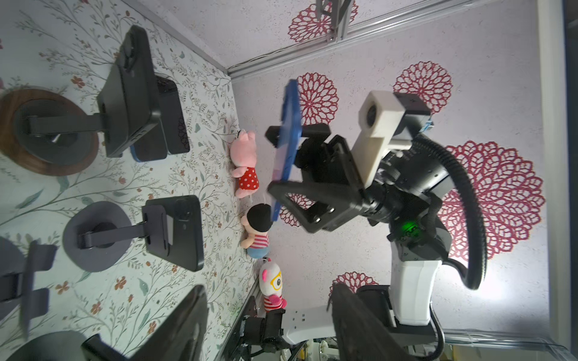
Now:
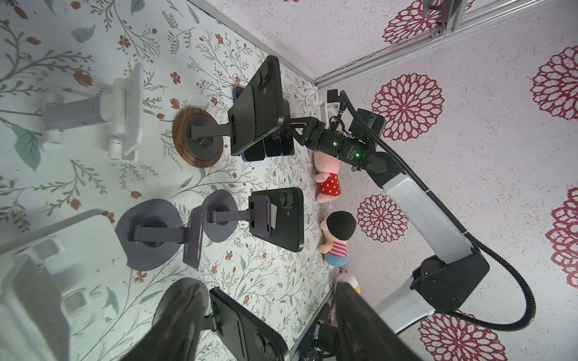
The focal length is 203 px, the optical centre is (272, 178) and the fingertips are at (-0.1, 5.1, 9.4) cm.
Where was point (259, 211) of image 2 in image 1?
[155, 224]
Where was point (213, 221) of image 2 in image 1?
[87, 246]
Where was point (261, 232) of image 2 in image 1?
[159, 250]
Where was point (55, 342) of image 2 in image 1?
out of view
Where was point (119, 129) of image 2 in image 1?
out of view
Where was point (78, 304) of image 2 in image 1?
out of view
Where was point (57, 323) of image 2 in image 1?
out of view
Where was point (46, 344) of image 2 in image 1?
out of view
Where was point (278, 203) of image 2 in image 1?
[174, 215]
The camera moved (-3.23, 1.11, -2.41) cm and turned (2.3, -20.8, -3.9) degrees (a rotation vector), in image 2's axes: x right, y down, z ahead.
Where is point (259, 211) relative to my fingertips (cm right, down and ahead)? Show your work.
Same point in image 1: (155, 224)
Lens distortion: small
Corrected for the turn = (155, 224) rotated by (-2.3, 20.8, 3.9) degrees = (236, 222)
Shift in x = 236 - 259 = -23 px
Pixels from centre = 236 - 272 = -36 px
Depth = (focal length × move right - pixels from centre × move ahead) / shift = (203 × (-3.23) - (-36) × (-2.41)) / (-23) = (-655.69 - 86.76) / (-23) = -742.45 / (-23) = 32.3 cm
Right of the camera ≈ -2.0 cm
Down from the camera ≈ 4.9 cm
Offset = (right, down, depth) - fingertips = (-2.0, 4.9, 32.3) - (-0.1, 5.1, 9.4) = (-1.9, -0.2, 22.9) cm
Between the fingers? no
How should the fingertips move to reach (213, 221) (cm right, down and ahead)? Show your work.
Same point in image 1: (87, 246)
Lens distortion: small
Corrected for the turn = (87, 246) rotated by (-2.3, 20.8, 3.9) degrees = (187, 232)
Shift in x = 187 - 213 = -26 px
Pixels from centre = 187 - 272 = -85 px
Depth = (focal length × move right - pixels from centre × move ahead) / shift = (203 × (-3.23) - (-85) × (-2.41)) / (-26) = (-655.69 - 204.85) / (-26) = -860.54 / (-26) = 33.1 cm
Right of the camera ≈ -9.6 cm
Down from the camera ≈ 6.5 cm
Offset = (right, down, depth) - fingertips = (-9.6, 6.5, 33.1) - (-0.1, 5.1, 9.4) = (-9.5, 1.4, 23.7) cm
Between the fingers? no
